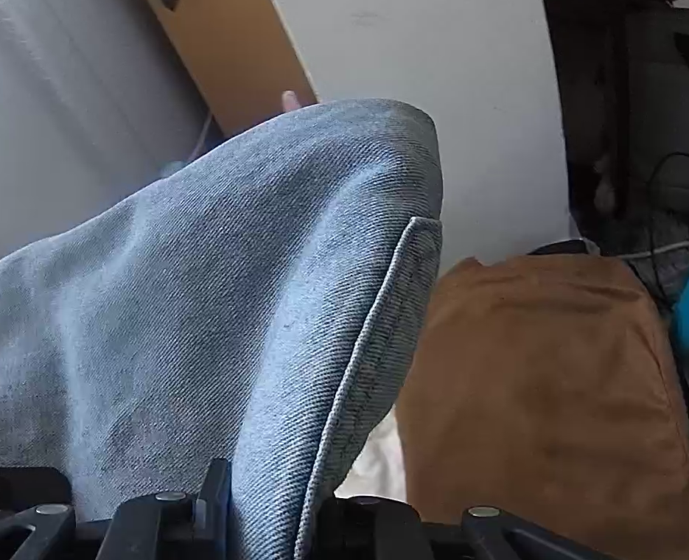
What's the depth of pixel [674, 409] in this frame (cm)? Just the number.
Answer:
41.1
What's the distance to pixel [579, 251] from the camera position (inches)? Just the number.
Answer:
23.0
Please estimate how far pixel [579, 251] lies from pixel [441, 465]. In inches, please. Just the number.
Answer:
11.7
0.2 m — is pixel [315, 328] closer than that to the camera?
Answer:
yes
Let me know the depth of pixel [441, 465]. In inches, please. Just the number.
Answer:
17.6
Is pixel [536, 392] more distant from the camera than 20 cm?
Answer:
yes
